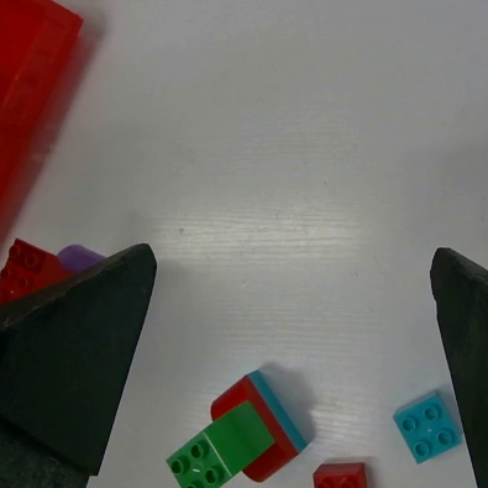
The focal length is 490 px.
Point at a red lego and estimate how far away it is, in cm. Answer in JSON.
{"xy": [337, 479], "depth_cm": 31.6}
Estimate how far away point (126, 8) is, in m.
0.46
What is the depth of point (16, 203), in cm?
45.7
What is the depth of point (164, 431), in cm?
37.4
